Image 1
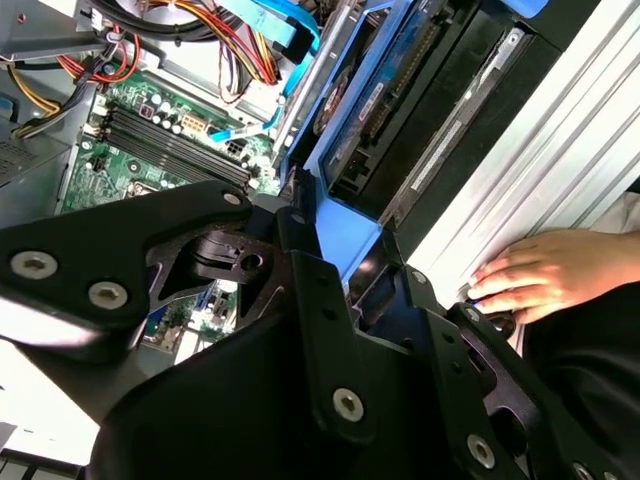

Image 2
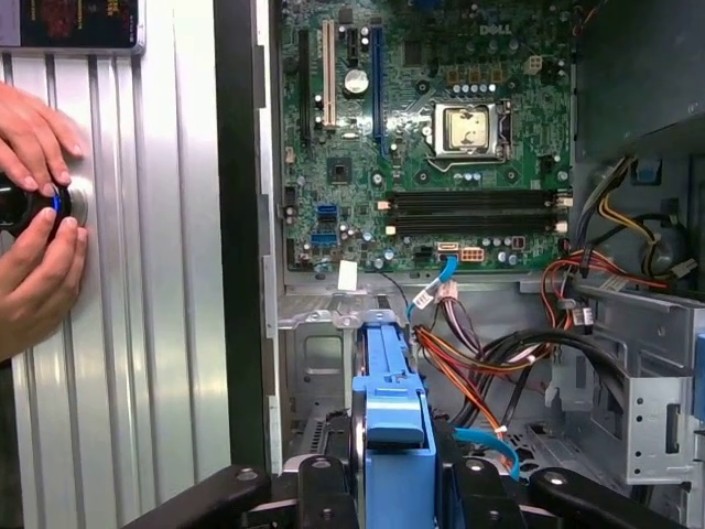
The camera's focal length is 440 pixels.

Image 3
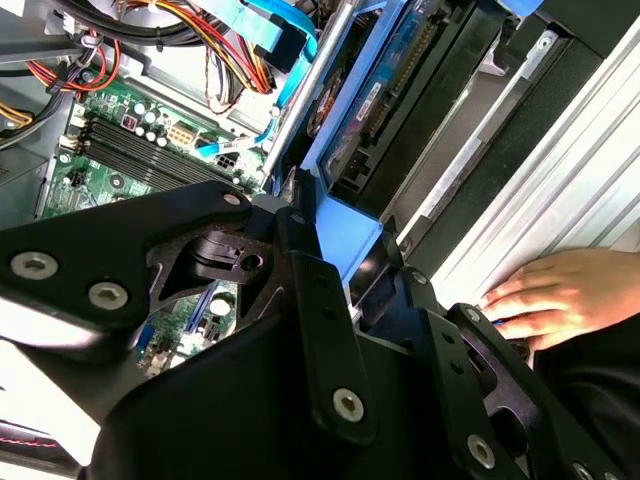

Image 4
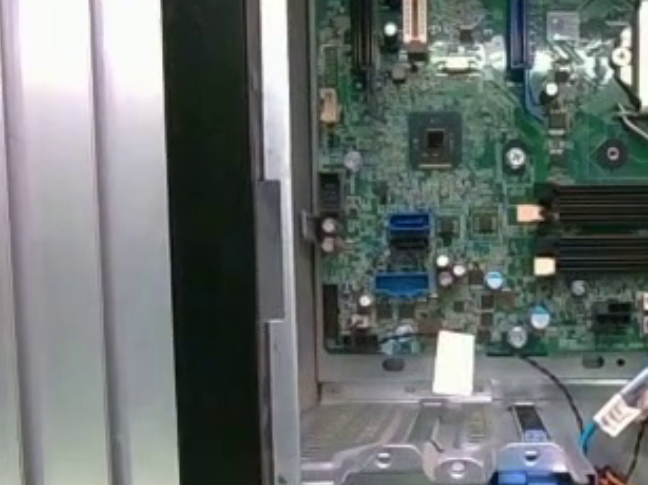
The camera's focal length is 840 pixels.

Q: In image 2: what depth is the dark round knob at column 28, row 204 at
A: Estimated at 35.8 cm.
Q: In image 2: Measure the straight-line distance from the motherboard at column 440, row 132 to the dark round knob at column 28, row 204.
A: About 34.9 cm, straight-line.
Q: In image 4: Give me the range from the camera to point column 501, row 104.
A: It's 33.9 cm away.
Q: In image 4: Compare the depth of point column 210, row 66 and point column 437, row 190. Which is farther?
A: Point column 437, row 190 is further.
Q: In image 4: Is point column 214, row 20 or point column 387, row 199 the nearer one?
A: That's point column 214, row 20.
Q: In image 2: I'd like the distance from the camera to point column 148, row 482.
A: It's 41.7 cm away.
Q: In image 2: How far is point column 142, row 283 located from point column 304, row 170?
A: About 18.6 cm apart.
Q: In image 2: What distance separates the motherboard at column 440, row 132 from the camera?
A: The motherboard at column 440, row 132 sits about 36.7 cm away.
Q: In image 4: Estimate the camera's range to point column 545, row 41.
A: Around 33.7 cm.
